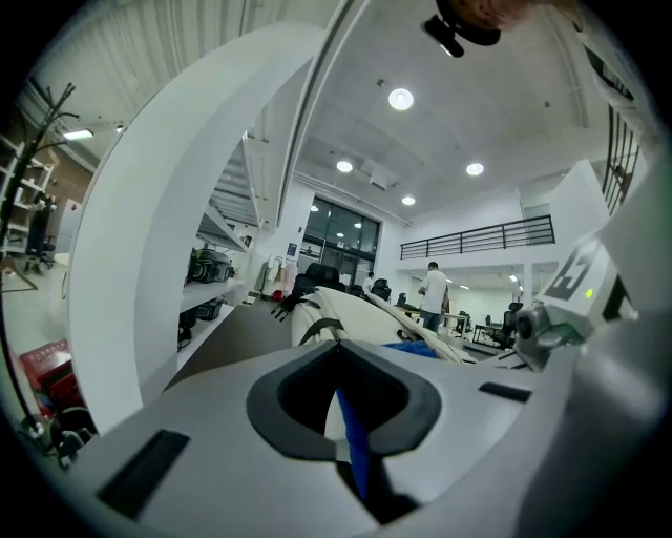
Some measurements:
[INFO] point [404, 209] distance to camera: 7.12 m
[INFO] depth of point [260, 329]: 0.45 m
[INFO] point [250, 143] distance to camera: 1.67 m
